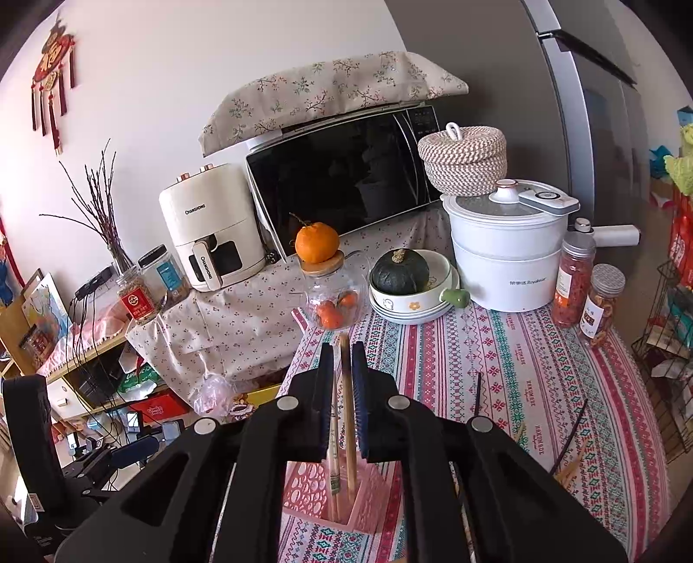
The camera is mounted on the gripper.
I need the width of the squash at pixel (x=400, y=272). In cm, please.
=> 10.2 cm
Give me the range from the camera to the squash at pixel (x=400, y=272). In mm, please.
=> 438 mm
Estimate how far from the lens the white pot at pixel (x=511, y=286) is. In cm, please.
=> 35.7 cm
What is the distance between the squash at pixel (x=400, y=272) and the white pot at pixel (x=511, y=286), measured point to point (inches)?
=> 7.3 in
